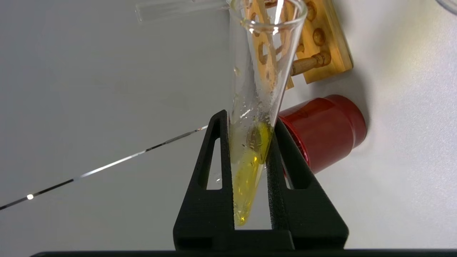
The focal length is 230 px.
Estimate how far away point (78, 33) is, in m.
0.366
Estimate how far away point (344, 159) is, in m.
0.306
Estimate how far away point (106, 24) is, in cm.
37.9
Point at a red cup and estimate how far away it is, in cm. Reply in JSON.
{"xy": [324, 121], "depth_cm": 23.7}
